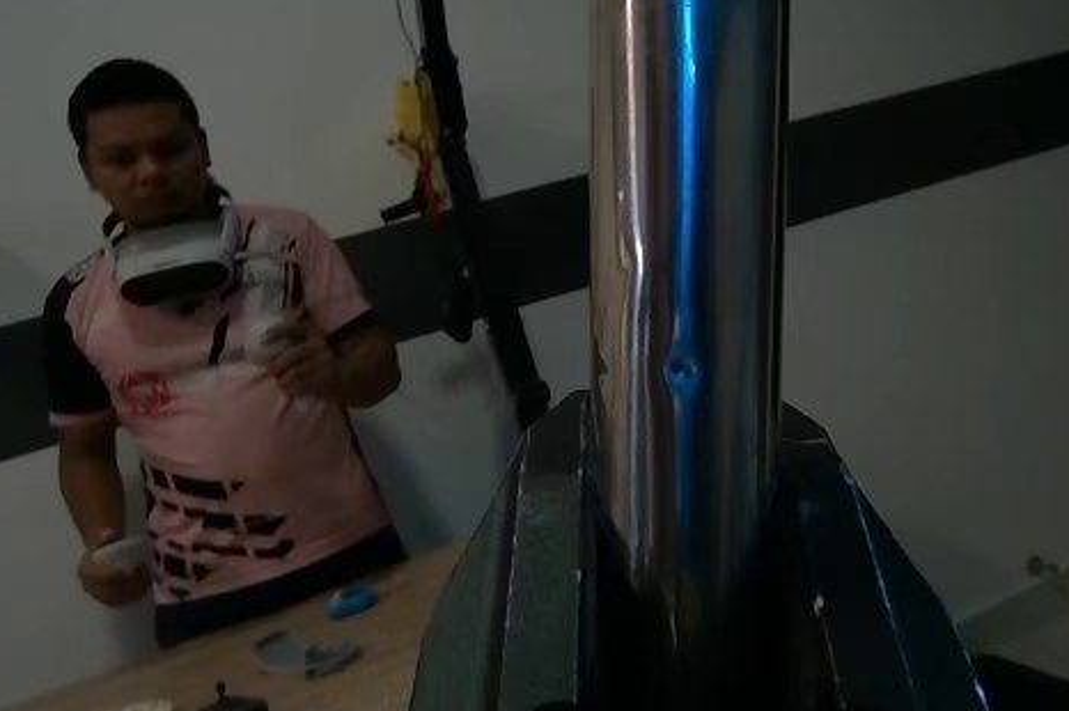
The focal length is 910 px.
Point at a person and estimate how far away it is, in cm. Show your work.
Location: (212, 420)
Endpoints: (47, 367), (376, 318)
Size in pixels = √((376 − 47)² + (367 − 318)²) = 333 px
True size ≈ 43.0 cm
Distance from the camera = focal length × true size ÷ size in pixels = 910 × 43.0 ÷ 333 = 117.5 cm
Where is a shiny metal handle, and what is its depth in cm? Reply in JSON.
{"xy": [687, 170], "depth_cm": 7.1}
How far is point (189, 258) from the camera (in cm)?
113.3
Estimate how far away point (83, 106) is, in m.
1.122
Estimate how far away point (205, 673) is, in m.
0.946
